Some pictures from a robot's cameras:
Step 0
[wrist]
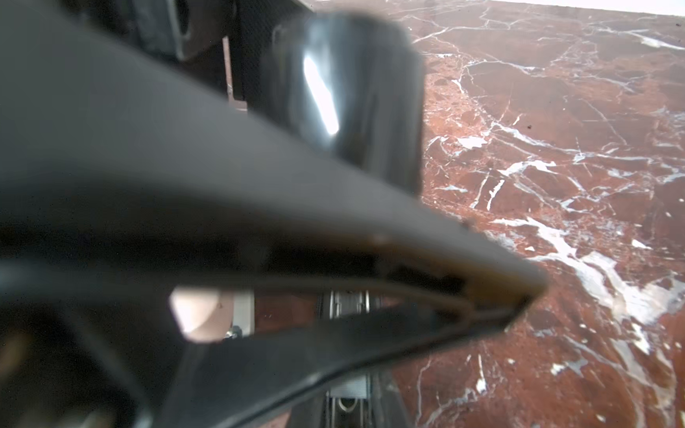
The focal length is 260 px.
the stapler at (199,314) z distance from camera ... 0.104 metres
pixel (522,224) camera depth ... 0.167 metres
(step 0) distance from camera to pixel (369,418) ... 0.065 metres
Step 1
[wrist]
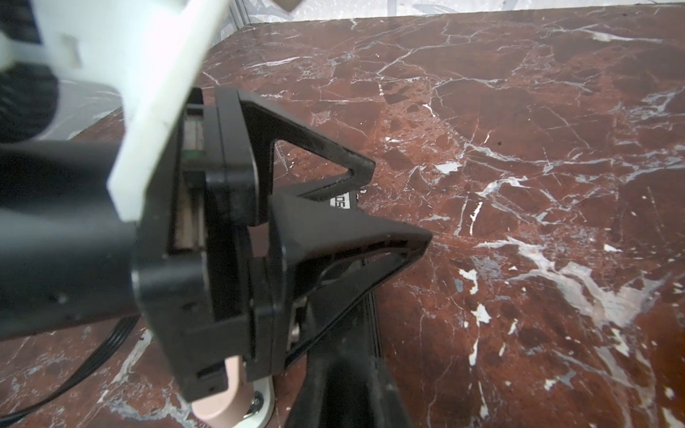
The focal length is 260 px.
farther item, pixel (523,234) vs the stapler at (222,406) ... pixel (523,234)
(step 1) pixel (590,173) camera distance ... 0.205 metres
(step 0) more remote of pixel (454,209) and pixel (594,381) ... pixel (454,209)
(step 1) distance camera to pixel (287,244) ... 0.064 metres
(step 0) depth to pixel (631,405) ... 0.108 metres
